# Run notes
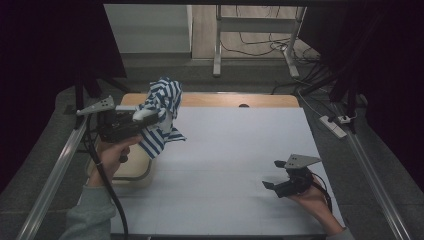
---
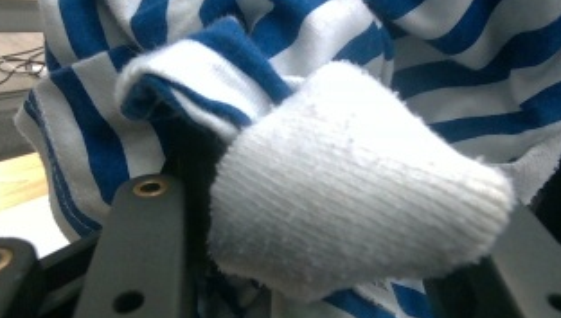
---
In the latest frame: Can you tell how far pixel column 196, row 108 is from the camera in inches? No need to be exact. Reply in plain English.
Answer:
The distance from the camera to pixel column 196, row 108 is 3 inches.
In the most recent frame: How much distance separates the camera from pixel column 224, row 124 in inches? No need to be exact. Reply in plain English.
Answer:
Pixel column 224, row 124 is at a depth of 3 inches.
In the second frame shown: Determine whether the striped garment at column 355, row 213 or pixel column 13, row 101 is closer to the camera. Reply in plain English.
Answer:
Of the striped garment at column 355, row 213 and pixel column 13, row 101, the camera is closer to the striped garment at column 355, row 213.
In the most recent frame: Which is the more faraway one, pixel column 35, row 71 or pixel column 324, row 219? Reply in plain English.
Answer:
Comparing pixel column 324, row 219 and pixel column 35, row 71, the more distant object is pixel column 35, row 71.
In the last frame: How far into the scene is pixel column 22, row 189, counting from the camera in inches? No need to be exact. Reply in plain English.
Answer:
From the look of it, pixel column 22, row 189 is 16 inches from the camera.
